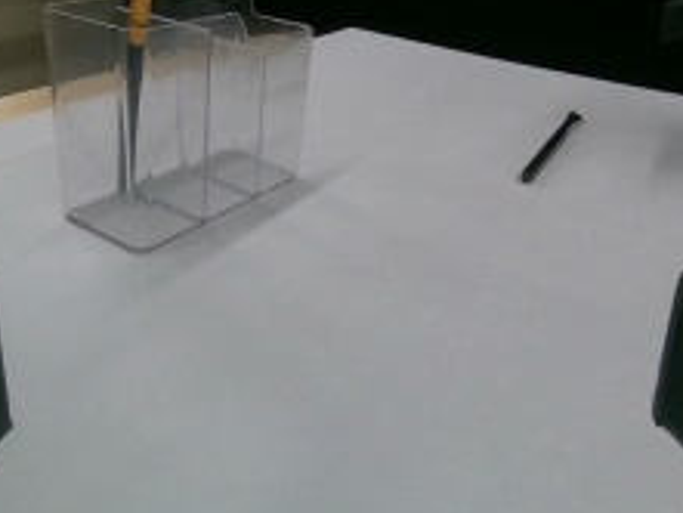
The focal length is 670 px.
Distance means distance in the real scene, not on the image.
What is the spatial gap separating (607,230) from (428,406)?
19.3 cm

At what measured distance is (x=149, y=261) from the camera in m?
0.29

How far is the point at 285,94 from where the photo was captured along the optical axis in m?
0.35

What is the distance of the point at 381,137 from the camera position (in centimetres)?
46.5

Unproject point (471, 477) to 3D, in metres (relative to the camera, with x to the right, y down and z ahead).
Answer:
(0.040, 0.069, 0.215)

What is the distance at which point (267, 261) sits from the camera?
0.31 meters

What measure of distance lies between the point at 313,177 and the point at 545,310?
0.16 metres

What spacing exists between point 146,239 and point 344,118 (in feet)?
0.76

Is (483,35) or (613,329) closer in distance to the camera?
(613,329)

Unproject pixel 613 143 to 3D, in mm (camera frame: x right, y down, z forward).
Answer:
(193, -81, 506)

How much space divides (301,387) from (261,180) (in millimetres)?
151

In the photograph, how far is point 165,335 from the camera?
253 mm

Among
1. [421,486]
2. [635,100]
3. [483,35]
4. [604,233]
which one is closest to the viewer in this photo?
[421,486]

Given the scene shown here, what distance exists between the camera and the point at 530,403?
25.0cm

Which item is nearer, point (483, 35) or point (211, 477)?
point (211, 477)

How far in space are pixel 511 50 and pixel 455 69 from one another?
0.71 metres

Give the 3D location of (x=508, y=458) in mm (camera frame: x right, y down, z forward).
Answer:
(53, 65, 224)

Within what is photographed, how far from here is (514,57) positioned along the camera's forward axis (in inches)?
50.34

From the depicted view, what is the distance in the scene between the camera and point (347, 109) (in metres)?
0.51

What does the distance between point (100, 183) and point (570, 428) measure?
215mm

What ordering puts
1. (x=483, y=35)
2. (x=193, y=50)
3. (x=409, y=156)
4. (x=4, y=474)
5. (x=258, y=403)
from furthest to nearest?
(x=483, y=35), (x=409, y=156), (x=193, y=50), (x=258, y=403), (x=4, y=474)

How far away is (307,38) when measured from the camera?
1.137ft
